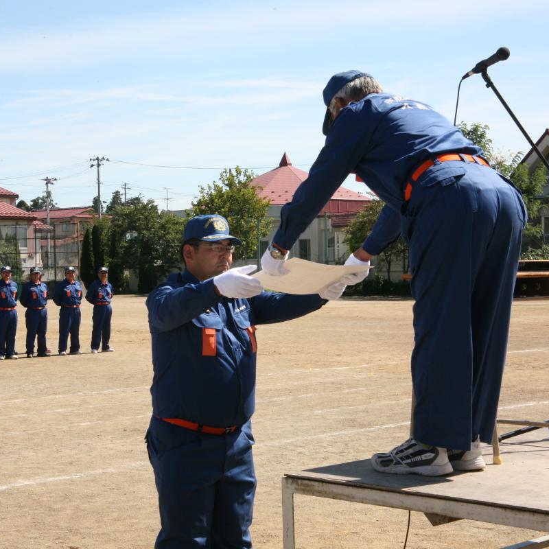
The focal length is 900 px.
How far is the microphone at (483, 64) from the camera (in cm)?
559.4
